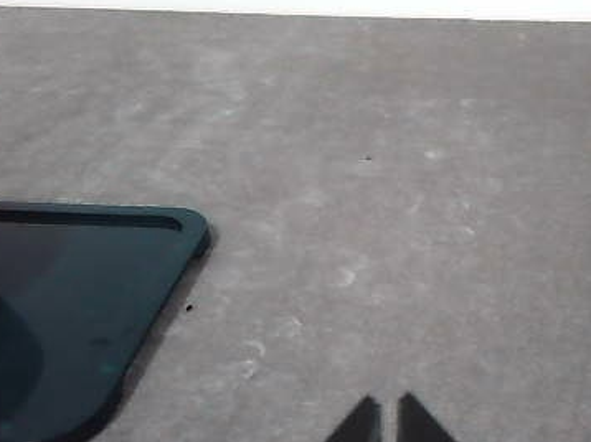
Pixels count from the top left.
Tell me the distance from the viewpoint to the point at column 540, row 269. Tell me briefly. -> Looks like 13.5 inches.
Looking at this photo, is the point at column 55, row 55 or the point at column 415, row 89 farther from where the picture was taken? Tell me briefly. -> The point at column 55, row 55, by depth.
What is the true 3D distance from the point at column 177, row 50 to the point at column 415, row 89? Tell me briefly. -> They're about 8.5 inches apart.
Compute the depth of the point at column 88, row 284 in camera coordinates. Tell me briefly. -> Roughly 14.1 inches.
Could you estimate how far the point at column 177, row 50 is from the camera? Tell me briefly. -> I'd estimate 25.4 inches.
Is the camera closer to the point at column 127, row 424 than to the point at column 444, row 284? Reply YES or NO. -> YES.
